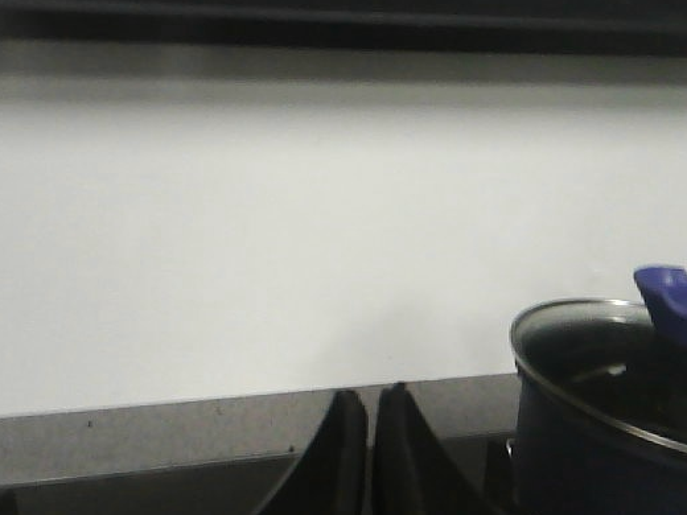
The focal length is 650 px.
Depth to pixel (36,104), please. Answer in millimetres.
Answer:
around 469 millimetres
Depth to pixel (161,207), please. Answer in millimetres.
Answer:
around 510 millimetres
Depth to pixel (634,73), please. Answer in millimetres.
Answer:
around 550 millimetres
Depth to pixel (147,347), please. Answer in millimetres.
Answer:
around 547 millimetres
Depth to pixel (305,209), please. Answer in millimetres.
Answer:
around 533 millimetres
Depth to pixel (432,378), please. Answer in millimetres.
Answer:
around 613 millimetres
